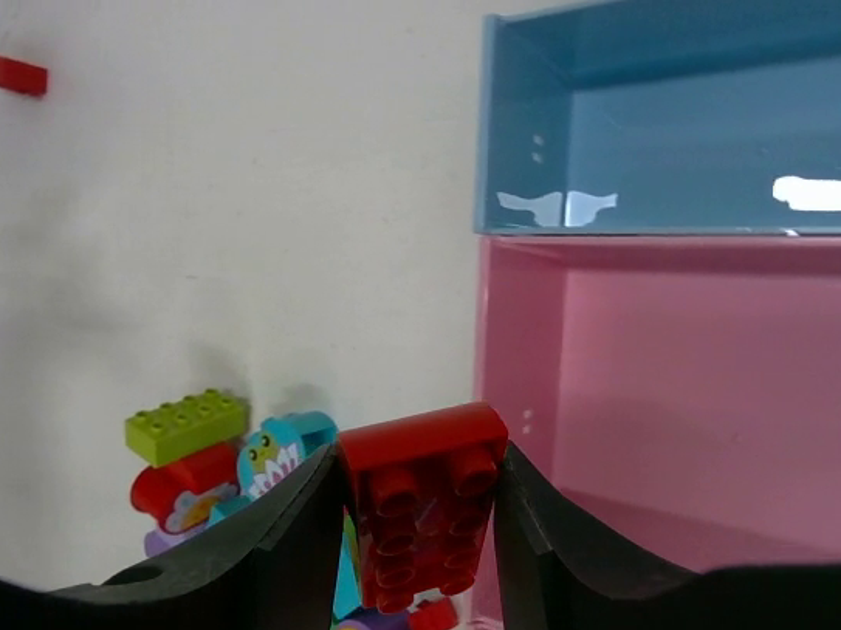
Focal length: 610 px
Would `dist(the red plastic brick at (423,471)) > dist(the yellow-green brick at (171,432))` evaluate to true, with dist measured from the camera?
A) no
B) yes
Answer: A
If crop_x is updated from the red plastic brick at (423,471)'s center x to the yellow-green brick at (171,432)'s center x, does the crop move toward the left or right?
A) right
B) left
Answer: B
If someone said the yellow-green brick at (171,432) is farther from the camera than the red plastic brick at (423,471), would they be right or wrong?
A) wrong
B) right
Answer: B
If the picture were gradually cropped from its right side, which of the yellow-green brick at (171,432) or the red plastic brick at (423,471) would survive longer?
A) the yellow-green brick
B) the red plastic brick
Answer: A
